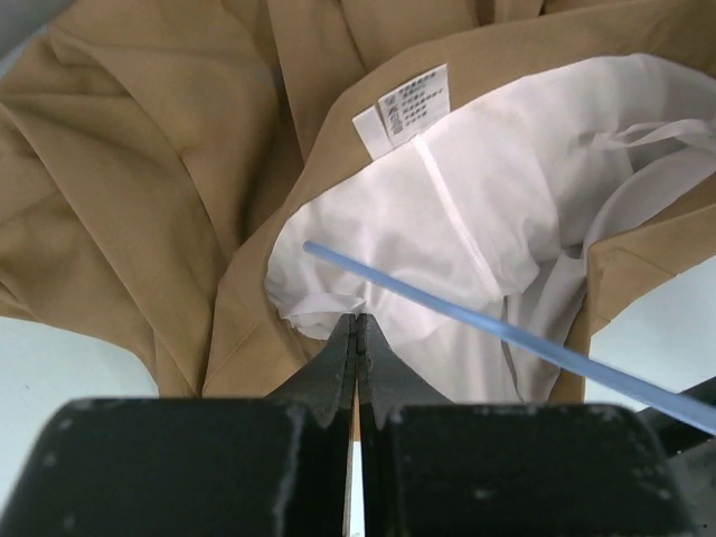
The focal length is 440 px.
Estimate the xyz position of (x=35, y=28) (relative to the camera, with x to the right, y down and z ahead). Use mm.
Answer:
(-155, -115, 206)

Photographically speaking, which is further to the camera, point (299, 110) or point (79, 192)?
point (299, 110)

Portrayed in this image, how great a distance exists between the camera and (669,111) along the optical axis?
19.9cm

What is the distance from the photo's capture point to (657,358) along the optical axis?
0.300 meters

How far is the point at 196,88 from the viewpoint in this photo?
206mm

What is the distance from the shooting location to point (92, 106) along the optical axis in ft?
0.667

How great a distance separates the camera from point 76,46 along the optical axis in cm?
19.9

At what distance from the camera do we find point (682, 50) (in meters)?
0.177

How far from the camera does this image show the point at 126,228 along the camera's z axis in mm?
194

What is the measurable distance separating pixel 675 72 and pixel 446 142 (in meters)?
0.101

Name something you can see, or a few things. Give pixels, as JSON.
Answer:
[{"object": "hanger bar", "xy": [502, 332]}]

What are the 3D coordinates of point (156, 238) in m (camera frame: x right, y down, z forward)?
(-0.095, -0.015, 0.201)

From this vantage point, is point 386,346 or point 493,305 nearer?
point 386,346

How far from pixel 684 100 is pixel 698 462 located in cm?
26.7

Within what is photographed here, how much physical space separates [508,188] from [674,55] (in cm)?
8.4

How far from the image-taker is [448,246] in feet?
0.729

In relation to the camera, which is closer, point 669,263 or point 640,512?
point 640,512

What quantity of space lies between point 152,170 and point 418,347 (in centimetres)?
16.8
